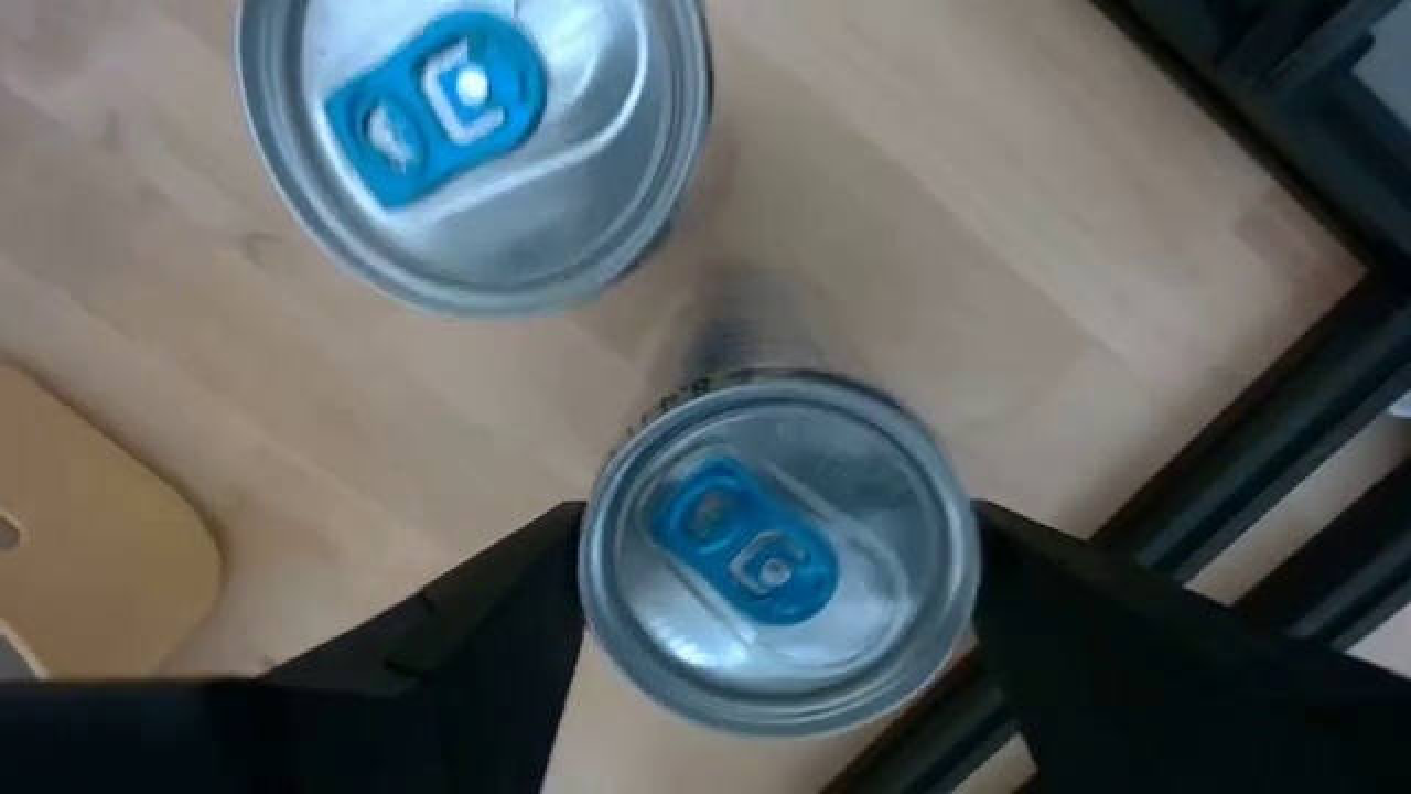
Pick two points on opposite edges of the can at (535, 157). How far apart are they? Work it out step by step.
Real span ≈ 4.8 cm
Edge pixels: (263, 157), (697, 157)
Apparent span = 697 - 263 = 434 px
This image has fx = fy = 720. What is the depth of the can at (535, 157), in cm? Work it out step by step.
Distance = focal length * real span / apparent span = 720 * 4.8 / 434 = 8.0 cm
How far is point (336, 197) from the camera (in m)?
0.081
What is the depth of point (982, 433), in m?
0.221
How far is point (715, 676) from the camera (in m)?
0.095
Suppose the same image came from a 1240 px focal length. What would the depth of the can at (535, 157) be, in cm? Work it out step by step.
Distance = focal length * real span / apparent span = 1240 * 4.8 / 434 = 13.7 cm
